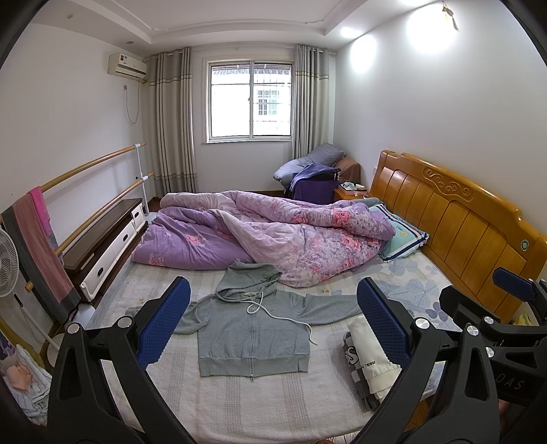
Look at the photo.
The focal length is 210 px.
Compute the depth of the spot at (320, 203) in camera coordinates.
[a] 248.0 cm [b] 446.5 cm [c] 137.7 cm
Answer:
a
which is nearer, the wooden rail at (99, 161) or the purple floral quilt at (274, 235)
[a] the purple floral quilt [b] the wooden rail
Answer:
a
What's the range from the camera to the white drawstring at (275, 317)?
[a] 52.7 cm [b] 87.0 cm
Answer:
b
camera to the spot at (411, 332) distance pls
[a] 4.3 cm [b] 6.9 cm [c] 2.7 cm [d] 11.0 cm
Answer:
b
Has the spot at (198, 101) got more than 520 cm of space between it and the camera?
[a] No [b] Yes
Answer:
a
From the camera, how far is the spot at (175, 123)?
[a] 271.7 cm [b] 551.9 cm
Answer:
a
